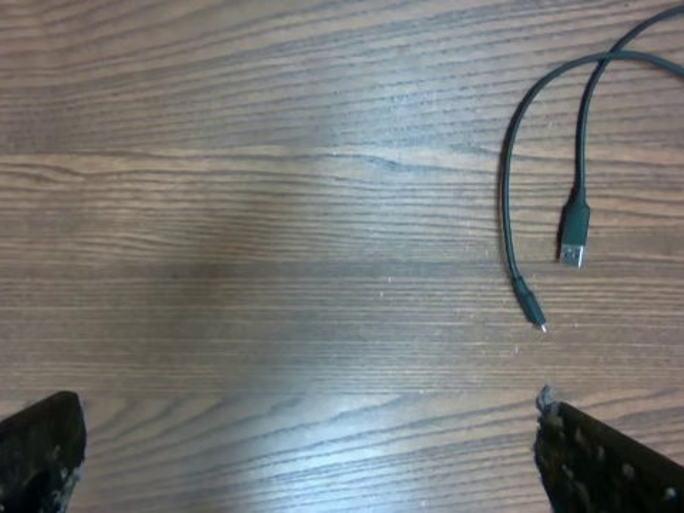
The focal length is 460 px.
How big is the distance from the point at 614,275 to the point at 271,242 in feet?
0.741

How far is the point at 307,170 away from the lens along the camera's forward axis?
0.291 metres

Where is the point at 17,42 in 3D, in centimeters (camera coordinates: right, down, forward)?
(-19.8, -13.1, 27.1)

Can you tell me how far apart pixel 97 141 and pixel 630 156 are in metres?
0.336

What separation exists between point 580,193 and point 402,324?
14.0cm

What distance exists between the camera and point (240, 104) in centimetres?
28.3

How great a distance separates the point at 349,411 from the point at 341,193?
0.481 ft

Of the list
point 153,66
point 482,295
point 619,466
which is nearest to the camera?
point 619,466

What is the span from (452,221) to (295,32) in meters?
0.152

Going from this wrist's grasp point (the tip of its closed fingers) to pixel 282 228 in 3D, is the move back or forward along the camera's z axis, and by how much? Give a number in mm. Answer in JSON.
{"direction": "forward", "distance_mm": 200}

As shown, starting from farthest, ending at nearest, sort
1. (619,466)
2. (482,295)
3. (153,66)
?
(482,295) → (153,66) → (619,466)

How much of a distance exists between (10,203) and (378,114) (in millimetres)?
240

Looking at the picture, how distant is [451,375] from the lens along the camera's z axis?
315mm

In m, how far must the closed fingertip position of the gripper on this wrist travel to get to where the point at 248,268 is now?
0.211

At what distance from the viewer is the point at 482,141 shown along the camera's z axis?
0.967 ft

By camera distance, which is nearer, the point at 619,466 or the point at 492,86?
the point at 619,466

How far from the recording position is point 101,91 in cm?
27.8

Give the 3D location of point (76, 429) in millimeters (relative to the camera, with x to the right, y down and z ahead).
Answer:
(-53, 35, 90)

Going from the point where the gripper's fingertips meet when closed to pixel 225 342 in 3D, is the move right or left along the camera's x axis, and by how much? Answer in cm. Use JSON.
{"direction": "left", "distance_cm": 7.1}

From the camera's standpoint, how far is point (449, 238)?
0.302 metres

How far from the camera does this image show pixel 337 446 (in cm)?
31.7

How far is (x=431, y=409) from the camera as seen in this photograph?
318mm

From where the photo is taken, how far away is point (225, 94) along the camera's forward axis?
0.926 feet

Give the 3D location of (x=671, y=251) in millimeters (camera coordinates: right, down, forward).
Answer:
(215, -3, 311)

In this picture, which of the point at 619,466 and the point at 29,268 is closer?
the point at 619,466

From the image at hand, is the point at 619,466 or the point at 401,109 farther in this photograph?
the point at 401,109

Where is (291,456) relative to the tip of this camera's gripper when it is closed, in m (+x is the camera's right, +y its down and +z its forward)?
(-0.029, 0.104, 0.222)
